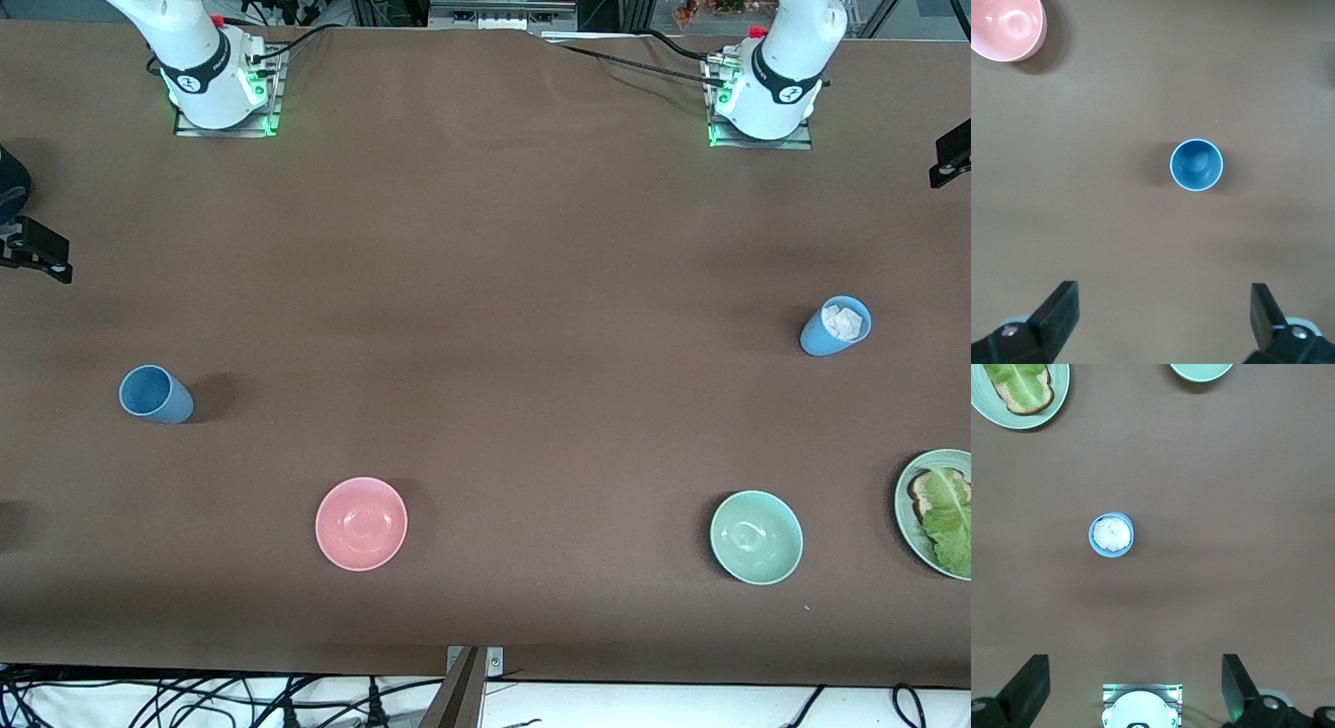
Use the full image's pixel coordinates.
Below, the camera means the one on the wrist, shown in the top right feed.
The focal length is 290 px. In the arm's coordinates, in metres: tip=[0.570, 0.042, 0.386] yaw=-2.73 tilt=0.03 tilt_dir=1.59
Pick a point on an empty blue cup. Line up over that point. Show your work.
Empty blue cup: at (1197, 163)
Spot straight below the gripper: (1181, 184)
Gap right in the image ≈ 0.030 m
Gap up in the image ≈ 0.038 m
Image right, in the arm's axes = (cos(yaw), sin(yaw)) = (cos(-2.73), sin(-2.73)) = (-0.916, -0.400)
Image up, in the arm's axes = (-sin(yaw), cos(yaw)) = (0.400, -0.916)
Move = gap right × image right + gap up × image up = 0.030 × (-0.916, -0.400) + 0.038 × (0.400, -0.916) = (-0.012, -0.047) m
Goal = tip + move = (0.570, 0.042) + (-0.012, -0.047) = (0.558, -0.005) m
Distance to move = √((-0.012)² + (-0.047)²) = 0.049 m
Lined up before moving (within 0.02 m)? 0.049 ≥ 0.02, so no
